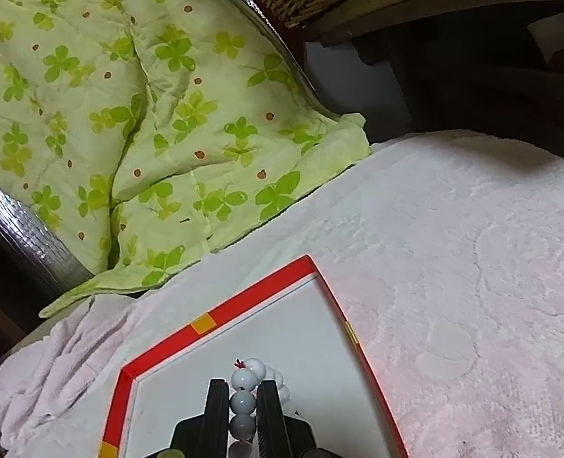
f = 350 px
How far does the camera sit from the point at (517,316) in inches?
~8.3 in

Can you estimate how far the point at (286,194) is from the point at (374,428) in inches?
~17.0 in

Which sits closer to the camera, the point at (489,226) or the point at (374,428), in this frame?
The point at (374,428)

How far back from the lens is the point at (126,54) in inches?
~28.4 in

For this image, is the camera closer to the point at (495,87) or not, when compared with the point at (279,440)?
No

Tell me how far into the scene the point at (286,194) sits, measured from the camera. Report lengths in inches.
~23.0 in

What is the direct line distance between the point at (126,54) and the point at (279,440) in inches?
~34.8 in

